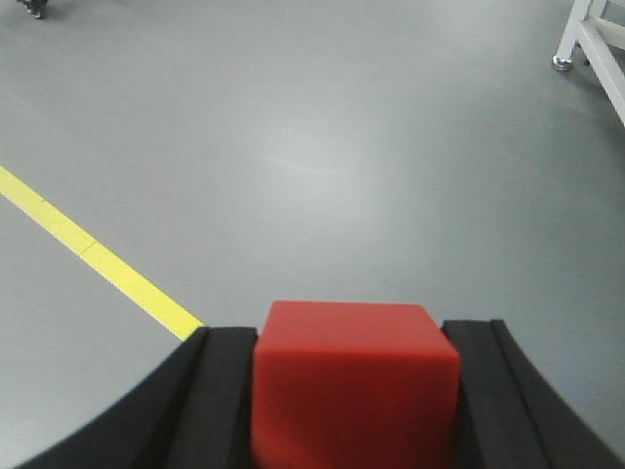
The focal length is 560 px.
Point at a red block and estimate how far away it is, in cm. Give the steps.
Pixel: (356, 380)
Opposite edges: (253, 409), (455, 409)
Apparent size = 455 - 253 = 202 px
True size ~ 3.6 cm
Depth = focal length * true size / apparent size = 560 * 3.6 / 202 = 10.0 cm
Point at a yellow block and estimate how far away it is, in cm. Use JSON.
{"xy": [96, 256], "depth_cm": 130.2}
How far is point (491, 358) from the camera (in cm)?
10.6
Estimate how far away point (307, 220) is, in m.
1.36
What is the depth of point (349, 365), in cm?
9.9
